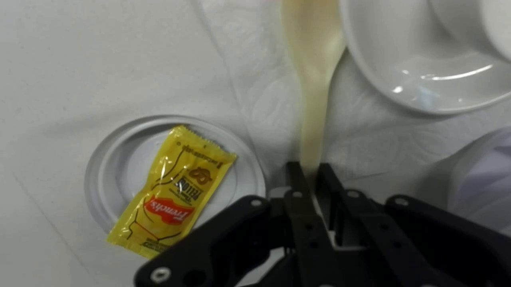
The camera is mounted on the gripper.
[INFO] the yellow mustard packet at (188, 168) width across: 35mm
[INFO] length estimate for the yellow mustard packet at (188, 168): 77mm
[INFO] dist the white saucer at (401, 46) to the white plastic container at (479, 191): 112mm
